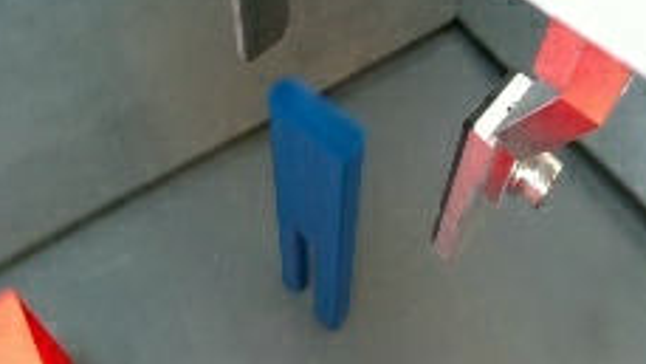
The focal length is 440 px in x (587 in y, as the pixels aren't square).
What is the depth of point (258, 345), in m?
0.23
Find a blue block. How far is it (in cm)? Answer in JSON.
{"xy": [317, 153], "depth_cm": 15.8}
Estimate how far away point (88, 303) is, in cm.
23.9
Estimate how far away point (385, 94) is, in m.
0.32
